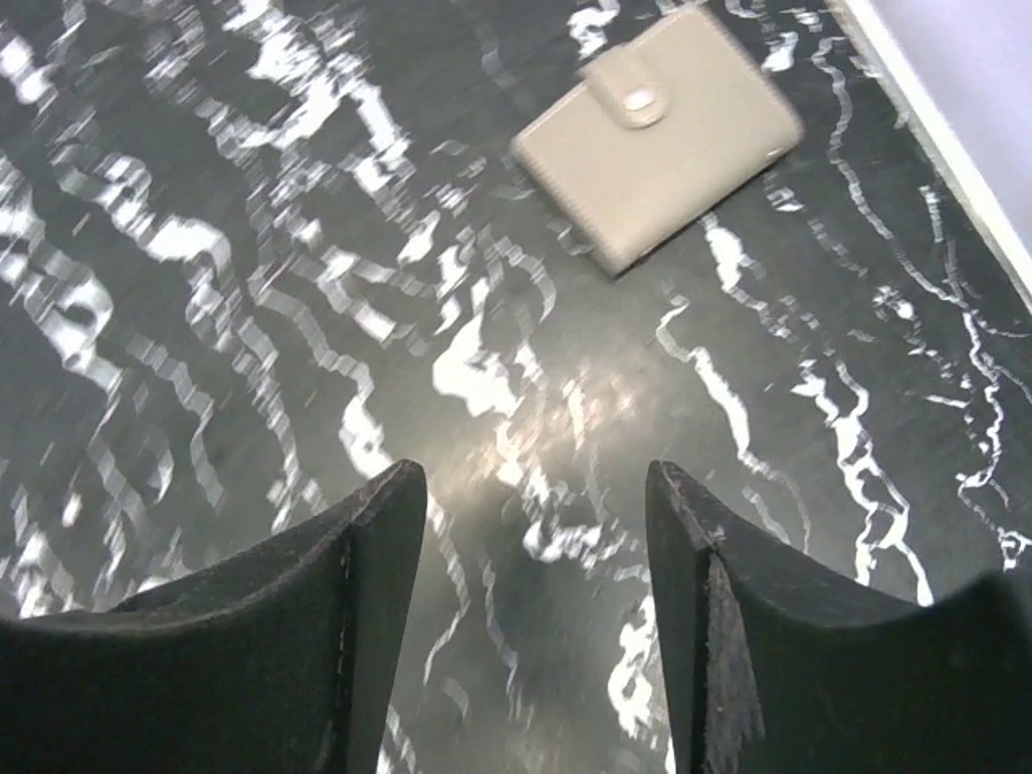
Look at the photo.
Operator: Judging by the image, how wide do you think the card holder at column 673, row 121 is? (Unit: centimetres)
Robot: 10.6 cm
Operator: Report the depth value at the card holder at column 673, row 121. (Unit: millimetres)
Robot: 299 mm
